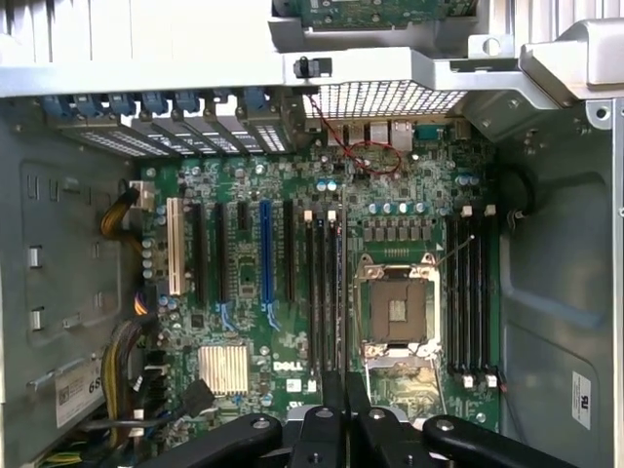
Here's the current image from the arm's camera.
At what distance from the camera does the spot at (x=94, y=282) appear? (Unit: inches)
Answer:
11.5 in
At what distance from the camera does the spot at (x=241, y=252) appear? (Unit: inches)
Answer:
13.9 in
At what distance from the camera does the spot at (x=321, y=61) appear? (Unit: inches)
Answer:
7.7 in
At what distance from the camera does the spot at (x=314, y=424) appear? (Unit: inches)
Answer:
3.7 in
